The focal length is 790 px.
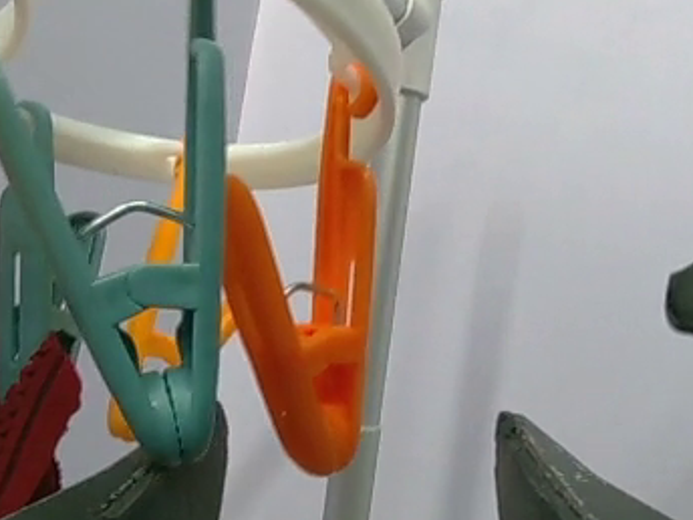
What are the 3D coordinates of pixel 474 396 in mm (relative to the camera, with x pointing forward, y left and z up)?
(490, -81, -86)

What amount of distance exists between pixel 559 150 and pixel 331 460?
0.388 meters

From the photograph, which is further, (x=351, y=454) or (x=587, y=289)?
(x=587, y=289)

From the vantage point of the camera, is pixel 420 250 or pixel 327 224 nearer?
pixel 327 224

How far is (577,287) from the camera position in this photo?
470 mm

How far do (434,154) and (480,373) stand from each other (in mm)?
149

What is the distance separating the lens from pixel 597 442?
1.472ft

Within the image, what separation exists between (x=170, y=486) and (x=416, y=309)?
41.3cm

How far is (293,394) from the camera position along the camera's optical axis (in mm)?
136

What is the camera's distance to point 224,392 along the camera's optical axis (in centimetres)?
58.8

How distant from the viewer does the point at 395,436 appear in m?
0.512

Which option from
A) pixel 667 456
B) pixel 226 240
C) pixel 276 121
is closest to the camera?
pixel 226 240

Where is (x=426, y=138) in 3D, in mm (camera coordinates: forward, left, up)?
(536, -54, 80)

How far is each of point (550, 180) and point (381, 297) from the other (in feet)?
0.601

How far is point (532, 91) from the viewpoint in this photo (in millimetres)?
507

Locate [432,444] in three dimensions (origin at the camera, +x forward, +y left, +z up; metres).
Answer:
(0.499, -0.055, -0.119)

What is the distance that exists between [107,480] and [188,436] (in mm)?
12

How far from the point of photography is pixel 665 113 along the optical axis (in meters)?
0.464

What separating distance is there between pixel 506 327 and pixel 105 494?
1.345ft

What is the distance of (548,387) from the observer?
46.8 centimetres

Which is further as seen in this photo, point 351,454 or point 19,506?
point 19,506

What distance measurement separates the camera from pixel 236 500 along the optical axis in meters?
0.570

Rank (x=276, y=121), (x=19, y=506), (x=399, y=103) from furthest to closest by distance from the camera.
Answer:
(x=276, y=121), (x=399, y=103), (x=19, y=506)
